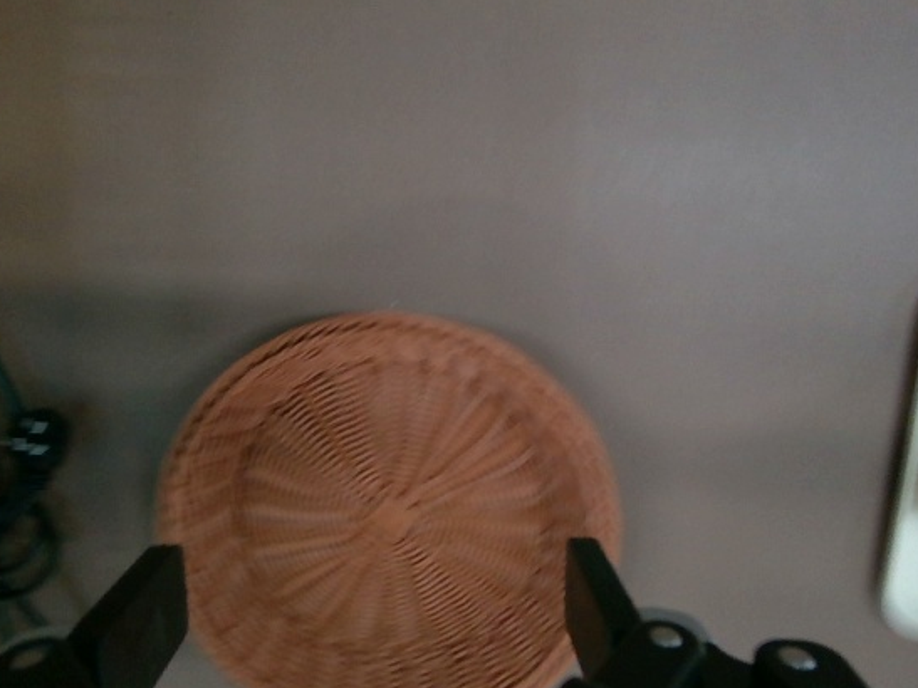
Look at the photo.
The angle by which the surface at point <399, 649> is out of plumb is 63 deg.
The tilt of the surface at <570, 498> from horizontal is 52 deg.
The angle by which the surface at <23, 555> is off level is 3 deg.
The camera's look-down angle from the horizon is 80 deg.
